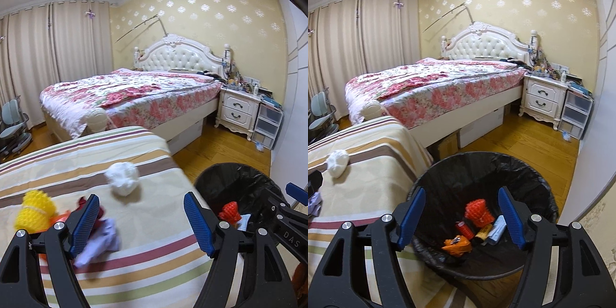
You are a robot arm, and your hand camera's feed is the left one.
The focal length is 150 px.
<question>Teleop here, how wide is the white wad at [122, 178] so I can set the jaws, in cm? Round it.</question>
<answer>5 cm</answer>
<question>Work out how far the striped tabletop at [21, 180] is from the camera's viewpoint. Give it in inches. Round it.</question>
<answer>10 in</answer>
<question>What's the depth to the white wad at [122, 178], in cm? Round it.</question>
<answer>20 cm</answer>
